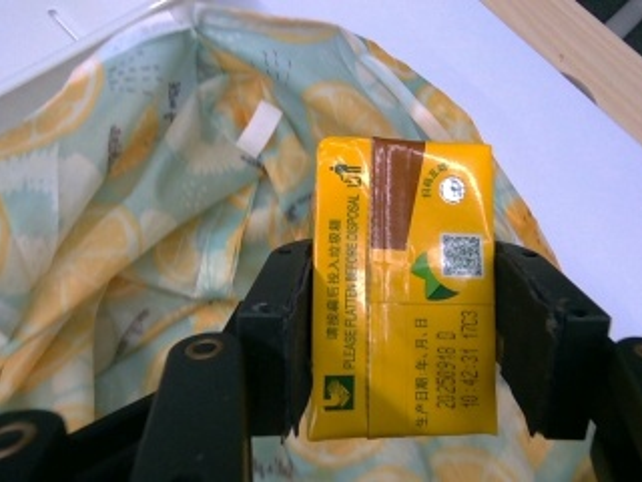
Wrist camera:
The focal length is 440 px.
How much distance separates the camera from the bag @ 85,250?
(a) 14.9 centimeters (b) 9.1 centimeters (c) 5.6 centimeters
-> a
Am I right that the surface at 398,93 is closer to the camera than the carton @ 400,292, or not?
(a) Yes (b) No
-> b
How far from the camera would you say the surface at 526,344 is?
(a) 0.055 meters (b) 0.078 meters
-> b
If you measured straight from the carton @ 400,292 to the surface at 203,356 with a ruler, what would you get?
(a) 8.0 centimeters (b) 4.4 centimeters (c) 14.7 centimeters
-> b
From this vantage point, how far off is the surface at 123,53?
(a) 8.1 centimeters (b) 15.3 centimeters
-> b
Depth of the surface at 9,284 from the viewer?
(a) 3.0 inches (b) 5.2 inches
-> b
